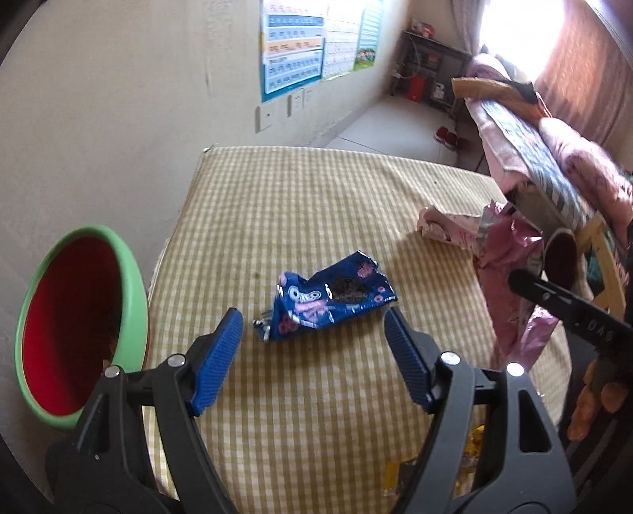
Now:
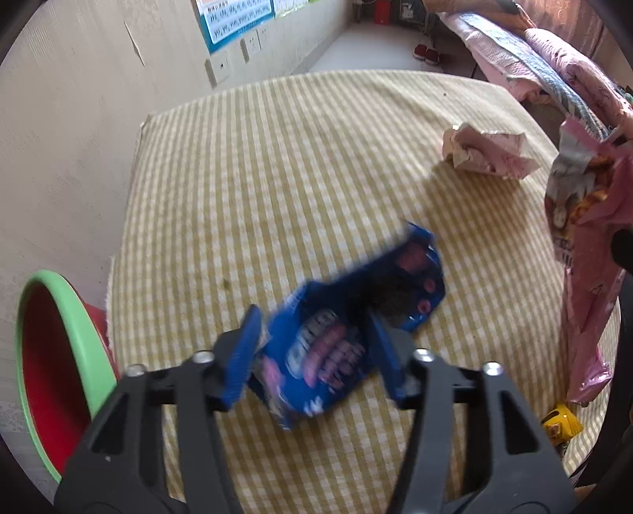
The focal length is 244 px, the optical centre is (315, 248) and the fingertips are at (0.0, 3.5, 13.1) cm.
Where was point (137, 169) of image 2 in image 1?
[199, 183]
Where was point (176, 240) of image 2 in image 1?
[225, 241]
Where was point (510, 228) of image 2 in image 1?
[457, 282]
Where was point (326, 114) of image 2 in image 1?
[343, 185]
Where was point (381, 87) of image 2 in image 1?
[387, 170]
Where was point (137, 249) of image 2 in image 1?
[193, 239]
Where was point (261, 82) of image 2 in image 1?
[302, 148]
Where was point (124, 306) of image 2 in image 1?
[172, 273]
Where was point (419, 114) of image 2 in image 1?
[409, 195]
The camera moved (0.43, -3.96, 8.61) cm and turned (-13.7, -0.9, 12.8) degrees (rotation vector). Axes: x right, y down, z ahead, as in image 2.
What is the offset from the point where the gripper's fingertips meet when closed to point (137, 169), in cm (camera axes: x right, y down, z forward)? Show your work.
In image 1: (199, 183)
Lens distortion: too large to triangulate
Estimated depth ≈ 19.2 cm
Right of the camera ≈ -18.2 cm
Down from the camera ≈ -8.1 cm
From the fingertips = (right, down, depth) - fingertips = (-18.2, -8.1, 19.2) - (0.0, 3.5, 13.1) = (-18.2, -11.6, 6.1) cm
Between the fingers? no
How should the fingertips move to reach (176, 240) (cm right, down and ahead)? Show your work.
In image 1: (225, 241)
Lens distortion: too large to triangulate
Estimated depth ≈ 15.7 cm
Right of the camera ≈ -10.1 cm
Down from the camera ≈ -0.6 cm
From the fingertips = (right, down, depth) - fingertips = (-10.1, -0.6, 15.7) - (0.0, 3.5, 13.1) = (-10.1, -4.1, 2.6) cm
Between the fingers? no
